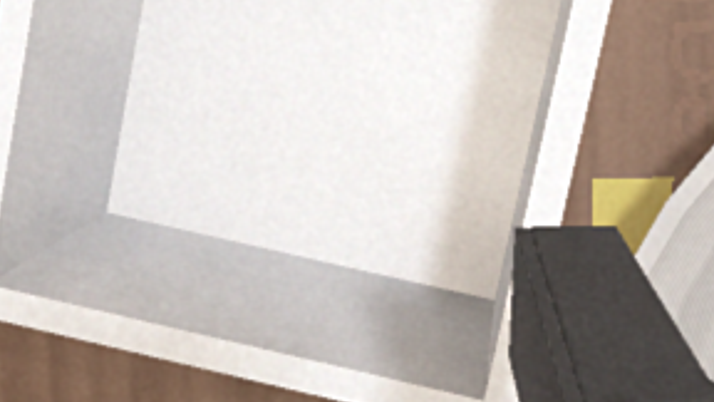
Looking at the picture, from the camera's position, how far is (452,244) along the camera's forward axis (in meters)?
0.23

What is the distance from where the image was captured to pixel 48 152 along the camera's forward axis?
196 millimetres

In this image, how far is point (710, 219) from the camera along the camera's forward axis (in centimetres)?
20.4

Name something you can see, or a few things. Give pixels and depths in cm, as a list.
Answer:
- bin (306, 28): 22.4 cm

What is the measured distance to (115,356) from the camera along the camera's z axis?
24.2cm

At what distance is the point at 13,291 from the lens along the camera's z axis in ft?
0.60

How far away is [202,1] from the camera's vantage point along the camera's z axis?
0.23m

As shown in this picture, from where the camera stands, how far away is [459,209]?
0.23 meters

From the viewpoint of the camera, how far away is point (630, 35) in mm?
221
